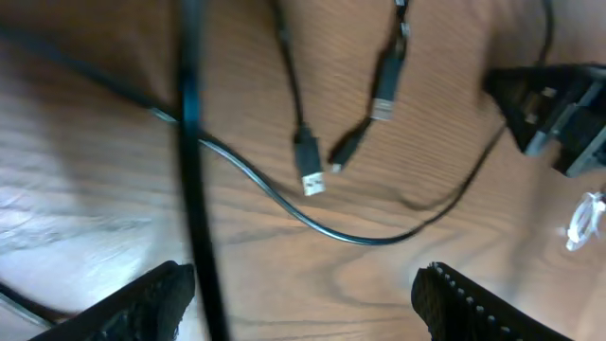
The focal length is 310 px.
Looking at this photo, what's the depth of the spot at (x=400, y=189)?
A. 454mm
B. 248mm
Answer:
B
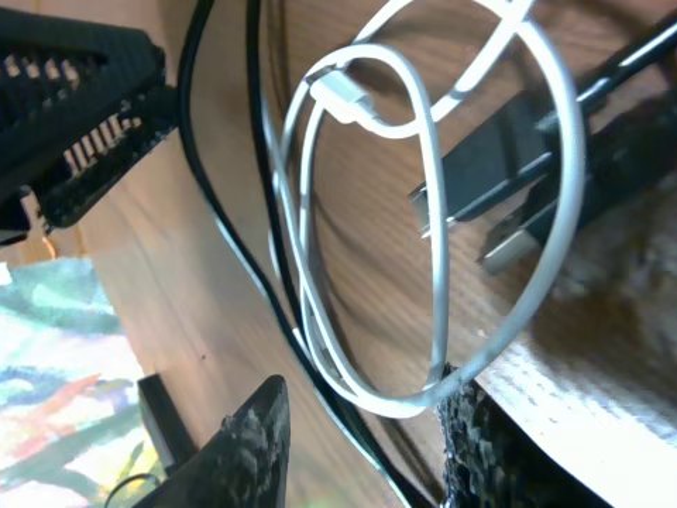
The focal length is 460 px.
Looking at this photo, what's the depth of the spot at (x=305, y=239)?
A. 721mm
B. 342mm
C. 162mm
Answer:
C
